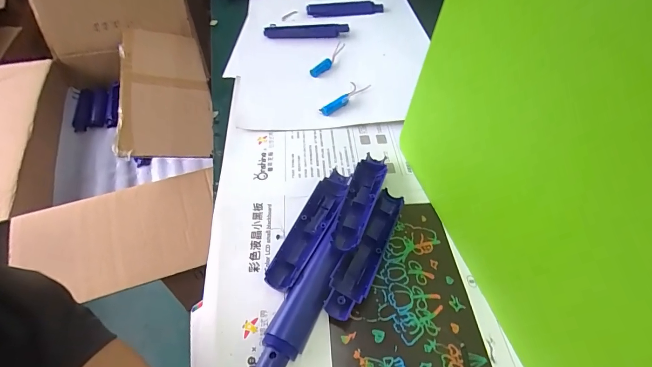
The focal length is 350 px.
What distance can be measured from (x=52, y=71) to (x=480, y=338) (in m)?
0.98

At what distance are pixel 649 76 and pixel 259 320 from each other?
1.699 ft

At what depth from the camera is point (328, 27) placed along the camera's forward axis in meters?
0.68

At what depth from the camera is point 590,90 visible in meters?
0.43

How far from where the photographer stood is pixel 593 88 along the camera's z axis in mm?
427

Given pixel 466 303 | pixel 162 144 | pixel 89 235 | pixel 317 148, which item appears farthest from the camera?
pixel 162 144

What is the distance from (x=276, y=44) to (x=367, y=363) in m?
0.56

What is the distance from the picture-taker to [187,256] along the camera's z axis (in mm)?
553

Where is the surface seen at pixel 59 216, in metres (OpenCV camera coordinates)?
(-0.420, 0.052, 0.554)

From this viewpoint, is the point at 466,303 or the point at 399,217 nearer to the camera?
the point at 466,303

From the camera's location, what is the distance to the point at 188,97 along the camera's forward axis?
0.74 m

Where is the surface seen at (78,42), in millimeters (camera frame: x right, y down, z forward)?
(-562, -321, 798)

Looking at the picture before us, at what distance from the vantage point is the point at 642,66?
408mm

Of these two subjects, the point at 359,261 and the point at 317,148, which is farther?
the point at 317,148

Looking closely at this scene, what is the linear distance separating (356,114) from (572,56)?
0.944 feet

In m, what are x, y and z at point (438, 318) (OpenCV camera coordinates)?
(0.112, 0.133, 0.347)

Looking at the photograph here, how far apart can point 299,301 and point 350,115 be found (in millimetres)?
319

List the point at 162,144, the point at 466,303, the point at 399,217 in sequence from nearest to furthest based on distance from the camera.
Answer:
1. the point at 466,303
2. the point at 399,217
3. the point at 162,144

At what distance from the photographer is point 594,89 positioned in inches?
16.80

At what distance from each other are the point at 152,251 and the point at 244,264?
0.830 feet

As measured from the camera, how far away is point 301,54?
0.66 m

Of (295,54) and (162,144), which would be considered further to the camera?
(162,144)

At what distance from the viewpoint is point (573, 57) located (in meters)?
0.41
